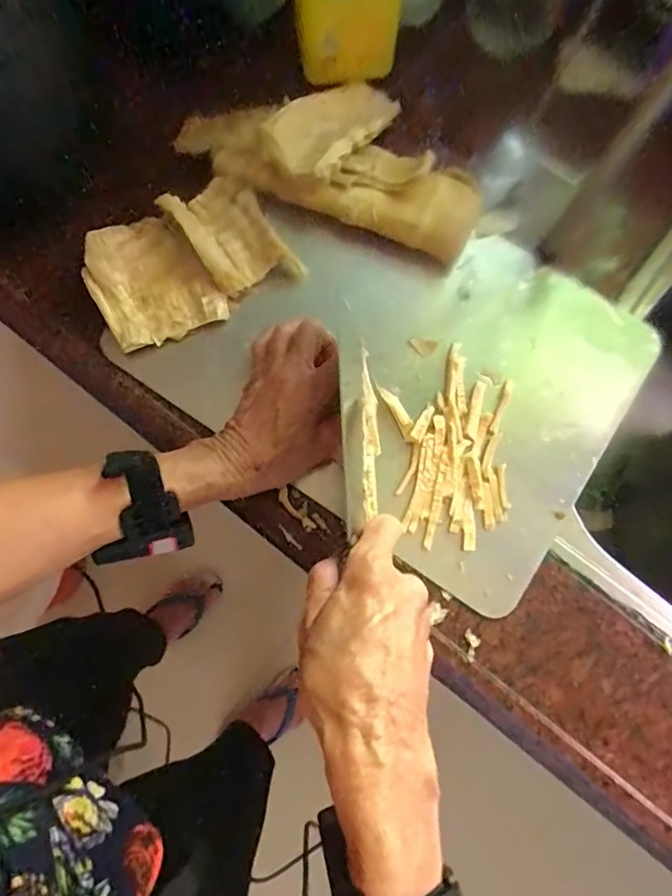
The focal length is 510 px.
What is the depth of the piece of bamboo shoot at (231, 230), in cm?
42.0
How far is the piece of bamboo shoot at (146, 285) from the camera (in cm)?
41.7
